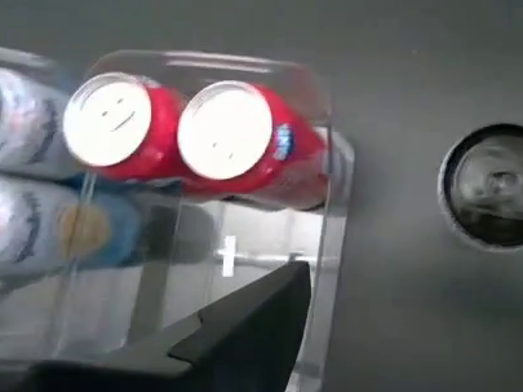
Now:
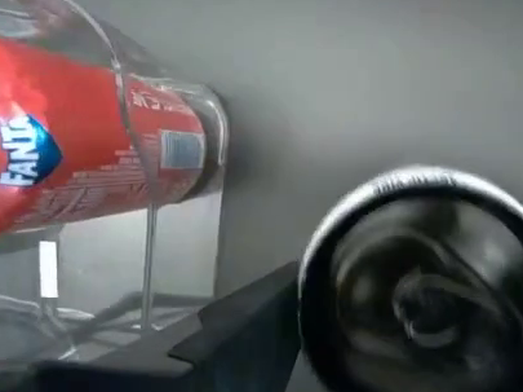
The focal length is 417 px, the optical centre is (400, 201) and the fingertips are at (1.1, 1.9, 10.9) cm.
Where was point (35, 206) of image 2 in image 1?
[280, 173]
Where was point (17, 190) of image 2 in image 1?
[277, 162]
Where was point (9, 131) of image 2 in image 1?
[280, 130]
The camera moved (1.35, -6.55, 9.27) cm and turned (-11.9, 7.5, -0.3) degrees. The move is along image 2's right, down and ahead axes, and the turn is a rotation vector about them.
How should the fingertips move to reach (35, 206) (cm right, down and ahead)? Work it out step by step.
Same point in image 1: (280, 173)
Lens distortion: small
With the camera's turn undone = (280, 173) rotated by (11.9, -7.5, 0.3) degrees = (213, 79)
Shift in x = 213 - 35 = 178 px
Pixels from centre = 213 - 400 = -187 px
Depth = (focal length * move right - pixels from centre * move ahead) / shift = (417 * 1.35 - (-187) * 9.27) / 178 = (562.95 - (-1733.49)) / 178 = 2296.44 / 178 = 12.9 cm
Right of the camera = (x - centre x) * depth / focal length = (35 - 400) * 12.9 / 417 = -11.3 cm
Down from the camera = (y - centre y) * depth / focal length = (206 - 201) * 12.9 / 417 = 0.2 cm
Offset = (right, down, depth) - fingertips = (-11.3, 0.2, 12.9) - (1.1, 1.9, 10.9) = (-12.4, -1.7, 2.0) cm
Between the fingers? no
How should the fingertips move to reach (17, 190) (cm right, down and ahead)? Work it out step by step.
Same point in image 1: (277, 162)
Lens distortion: small
With the camera's turn undone = (277, 162) rotated by (11.9, -7.5, 0.3) degrees = (208, 66)
Shift in x = 208 - 17 = 191 px
Pixels from centre = 208 - 400 = -192 px
Depth = (focal length * move right - pixels from centre * move ahead) / shift = (417 * 1.35 - (-192) * 9.27) / 191 = (562.95 - (-1779.84)) / 191 = 2342.79 / 191 = 12.3 cm
Right of the camera = (x - centre x) * depth / focal length = (17 - 400) * 12.3 / 417 = -11.3 cm
Down from the camera = (y - centre y) * depth / focal length = (190 - 201) * 12.3 / 417 = -0.3 cm
Offset = (right, down, depth) - fingertips = (-11.3, -0.3, 12.3) - (1.1, 1.9, 10.9) = (-12.4, -2.2, 1.4) cm
Between the fingers? no
